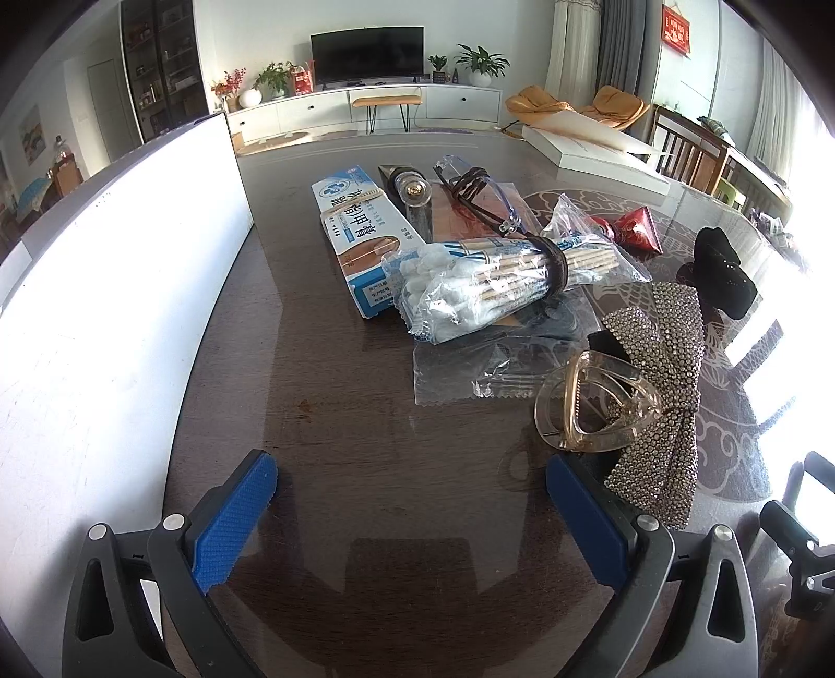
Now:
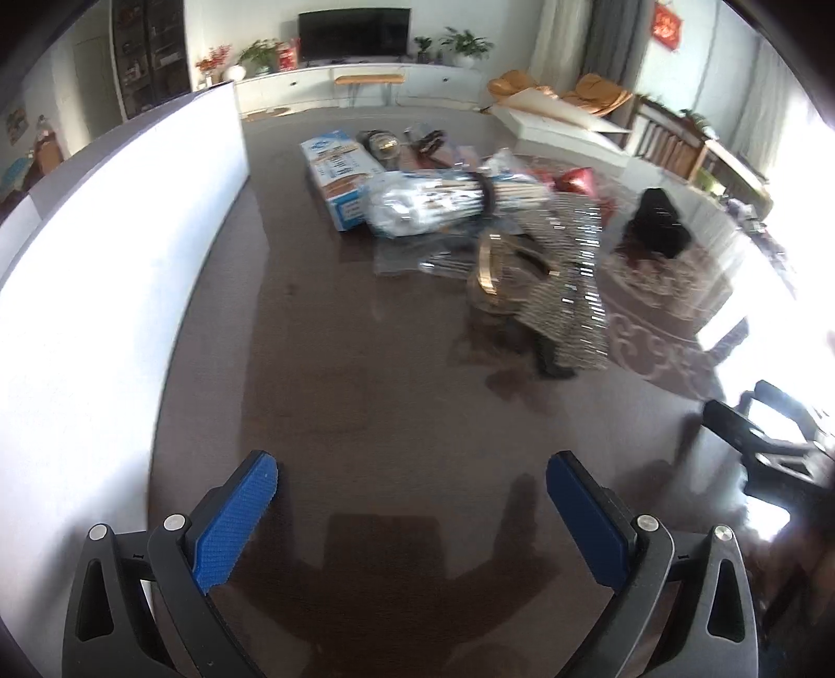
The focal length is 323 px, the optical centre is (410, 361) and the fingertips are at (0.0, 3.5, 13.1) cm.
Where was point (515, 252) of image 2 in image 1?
[604, 377]
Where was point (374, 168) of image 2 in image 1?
[404, 227]
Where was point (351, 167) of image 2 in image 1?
[373, 225]
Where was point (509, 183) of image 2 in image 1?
[578, 250]
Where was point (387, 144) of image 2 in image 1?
[416, 188]
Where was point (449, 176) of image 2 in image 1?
[508, 249]
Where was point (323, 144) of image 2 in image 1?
[338, 188]
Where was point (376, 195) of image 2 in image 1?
[411, 279]
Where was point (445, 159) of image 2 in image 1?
[489, 207]
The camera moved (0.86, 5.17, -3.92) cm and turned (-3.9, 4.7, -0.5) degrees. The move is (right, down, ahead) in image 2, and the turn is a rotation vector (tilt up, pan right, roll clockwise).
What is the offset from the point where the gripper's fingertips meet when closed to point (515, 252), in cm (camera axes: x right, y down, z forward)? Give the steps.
Match in image 1: (604, 377)
Lens distortion: too large to triangulate
Depth by eye ~ 13.6 cm
Right of the camera ~ 4.8 cm
Down from the camera ~ -5.0 cm
Offset = (right, down, depth) - fingertips = (4.8, -5.0, 13.6) - (0.0, 3.5, 13.1) = (4.8, -8.5, 0.5) cm
Between the fingers? no
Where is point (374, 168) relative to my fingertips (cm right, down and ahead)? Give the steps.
Match in image 1: (404, 227)
Lens distortion: too large to triangulate
Depth by eye ~ 19.8 cm
Right of the camera ~ -2.6 cm
Down from the camera ~ -13.8 cm
Offset = (right, down, depth) - fingertips = (-2.6, -13.8, 19.8) - (0.0, 3.5, 13.1) = (-2.6, -17.3, 6.7) cm
Between the fingers? no
